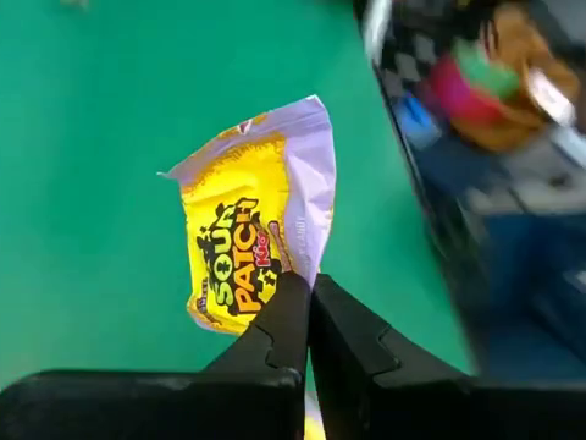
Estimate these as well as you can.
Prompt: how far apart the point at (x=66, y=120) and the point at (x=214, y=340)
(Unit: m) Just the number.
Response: 0.225

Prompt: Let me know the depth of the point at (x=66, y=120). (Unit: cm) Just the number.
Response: 32.5

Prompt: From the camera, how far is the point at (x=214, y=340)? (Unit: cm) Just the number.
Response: 29.5

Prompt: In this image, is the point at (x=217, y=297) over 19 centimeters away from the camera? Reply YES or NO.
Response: NO

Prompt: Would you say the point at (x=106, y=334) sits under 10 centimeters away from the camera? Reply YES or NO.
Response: NO

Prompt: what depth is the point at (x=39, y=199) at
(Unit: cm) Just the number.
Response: 28.3

